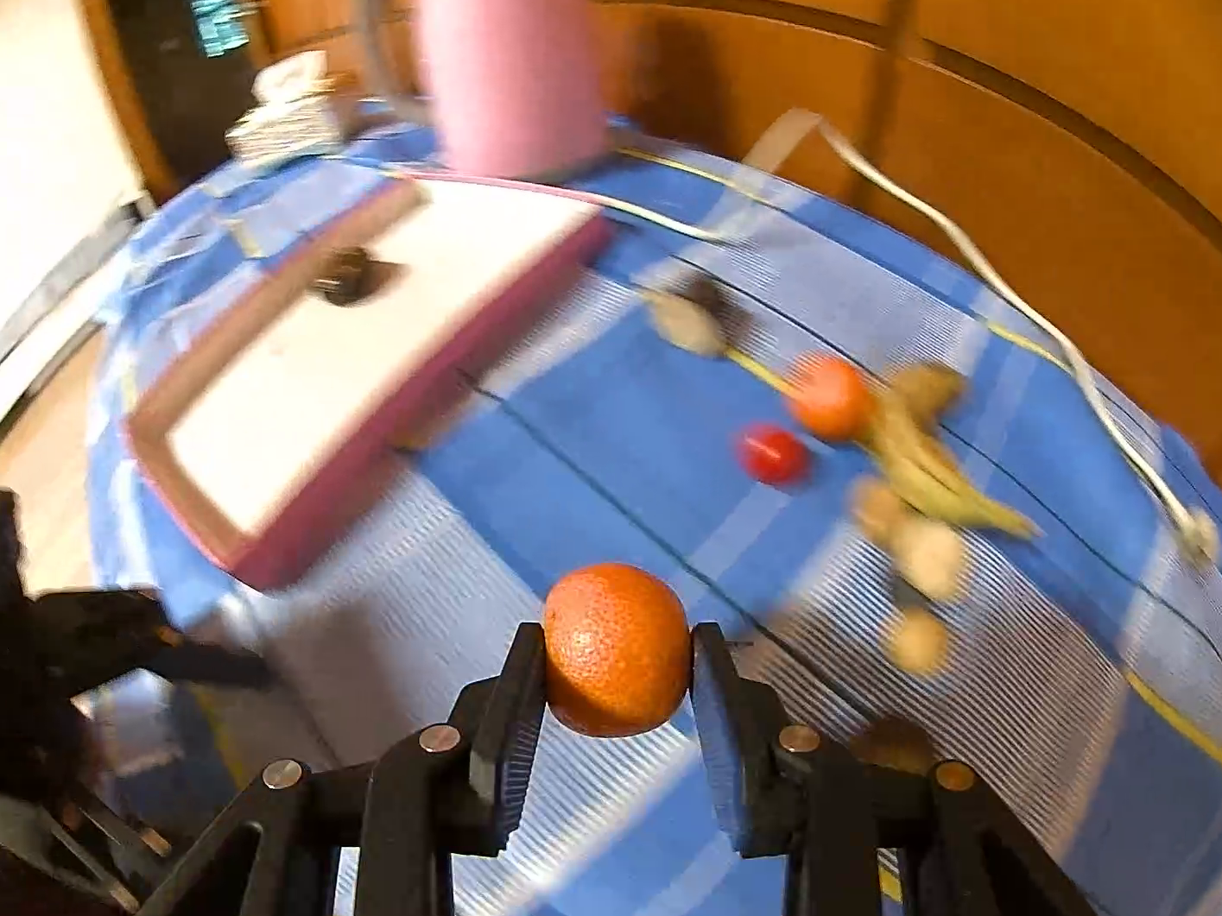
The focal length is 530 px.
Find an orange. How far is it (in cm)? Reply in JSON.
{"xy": [617, 631], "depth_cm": 10.5}
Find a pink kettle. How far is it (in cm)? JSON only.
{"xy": [535, 58], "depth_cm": 28.1}
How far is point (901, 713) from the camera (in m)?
0.176
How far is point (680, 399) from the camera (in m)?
0.255
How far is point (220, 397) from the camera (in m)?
0.270
